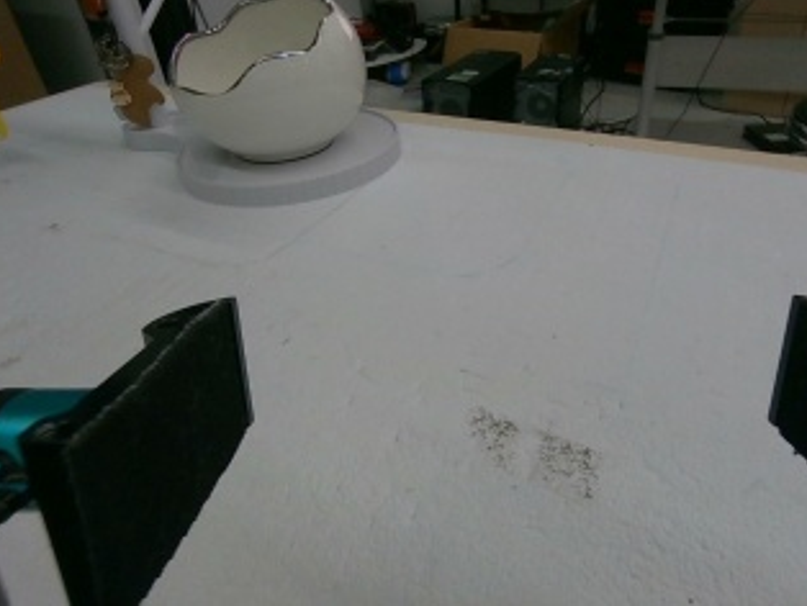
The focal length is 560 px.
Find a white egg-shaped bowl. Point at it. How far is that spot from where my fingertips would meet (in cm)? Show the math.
Where the fingertips would meet: at (493, 329), depth ≈ 11.2 cm
White egg-shaped bowl: at (266, 73), depth ≈ 33.7 cm
Forward = object depth − fingertip depth = 33.7 − 11.2 = 22.5 cm
Right of the fingertips ≈ -12.0 cm
Down from the fingertips ≈ -14.2 cm
Total distance = √(forward² + right² + down²) = √(22.5² + (-12.0)² + (-14.2)²) = 29.2 cm
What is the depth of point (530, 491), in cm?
19.0
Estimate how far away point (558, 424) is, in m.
0.212
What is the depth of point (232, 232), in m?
0.347
